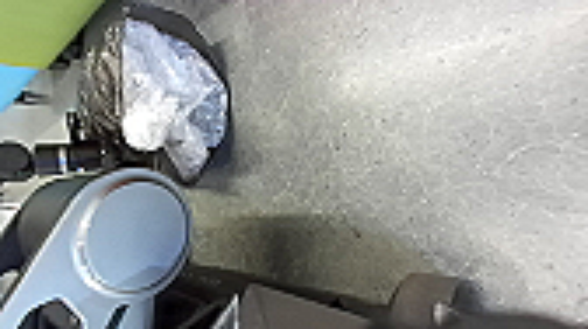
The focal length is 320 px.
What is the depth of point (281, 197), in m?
0.54
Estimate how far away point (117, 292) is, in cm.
30.4
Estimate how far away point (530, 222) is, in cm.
33.3
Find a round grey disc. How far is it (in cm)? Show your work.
Location: (134, 243)
Opposite edges: (136, 183), (136, 288)
Apparent size = 288 - 183 = 105 px
Real size: about 10.5 cm
Depth = focal length * real size / apparent size = 320 * 10.5 / 105 = 32.0 cm
